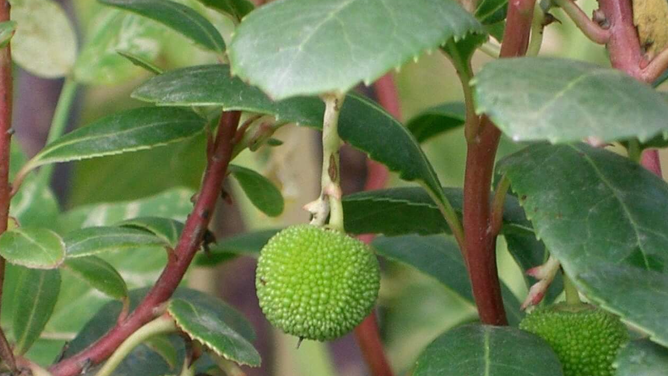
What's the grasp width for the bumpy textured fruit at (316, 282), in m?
approx. 0.017 m
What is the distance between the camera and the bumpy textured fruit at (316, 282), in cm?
approx. 23.3 cm
